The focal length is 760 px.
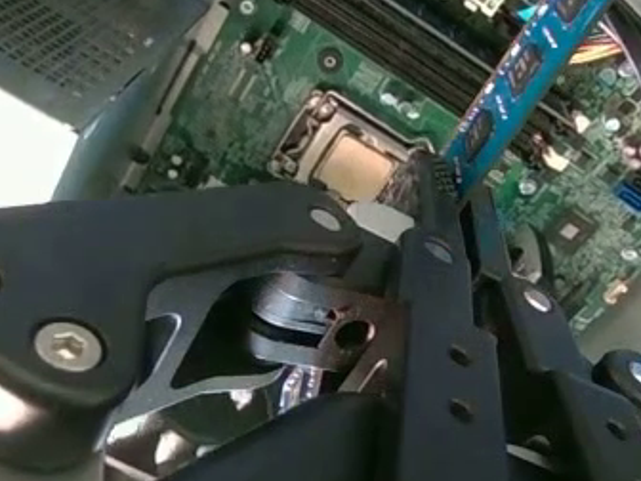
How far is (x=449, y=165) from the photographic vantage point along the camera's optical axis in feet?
0.536

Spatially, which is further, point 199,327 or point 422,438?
point 199,327

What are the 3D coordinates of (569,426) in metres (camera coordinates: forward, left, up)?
(0.092, -0.031, -0.023)

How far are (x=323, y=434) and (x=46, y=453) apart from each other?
0.093ft

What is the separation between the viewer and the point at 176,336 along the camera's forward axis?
10.0 cm

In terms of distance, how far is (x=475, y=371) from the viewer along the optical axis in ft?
0.308

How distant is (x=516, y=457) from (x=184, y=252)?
0.161 feet

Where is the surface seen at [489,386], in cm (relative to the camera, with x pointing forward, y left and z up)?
(9.2, -2.1, -1.8)

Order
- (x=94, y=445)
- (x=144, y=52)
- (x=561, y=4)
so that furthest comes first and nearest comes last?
(x=144, y=52) → (x=561, y=4) → (x=94, y=445)

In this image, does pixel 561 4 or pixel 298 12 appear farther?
pixel 298 12

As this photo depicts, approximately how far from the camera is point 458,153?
0.533 feet

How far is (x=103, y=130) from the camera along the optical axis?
0.262 metres

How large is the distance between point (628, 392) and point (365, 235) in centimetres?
5.0

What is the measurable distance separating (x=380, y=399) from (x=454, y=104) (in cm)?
27.2

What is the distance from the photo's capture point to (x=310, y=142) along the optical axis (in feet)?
1.204

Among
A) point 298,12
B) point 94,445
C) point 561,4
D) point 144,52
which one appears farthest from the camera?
point 298,12

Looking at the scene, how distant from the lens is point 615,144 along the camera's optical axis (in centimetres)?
34.9

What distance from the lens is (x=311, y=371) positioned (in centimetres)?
11.8

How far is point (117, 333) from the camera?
8.1 cm

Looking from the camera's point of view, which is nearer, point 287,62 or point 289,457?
point 289,457

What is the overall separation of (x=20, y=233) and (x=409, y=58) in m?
0.273

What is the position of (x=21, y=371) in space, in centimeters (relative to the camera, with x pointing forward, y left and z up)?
(7.2, 2.8, -1.2)
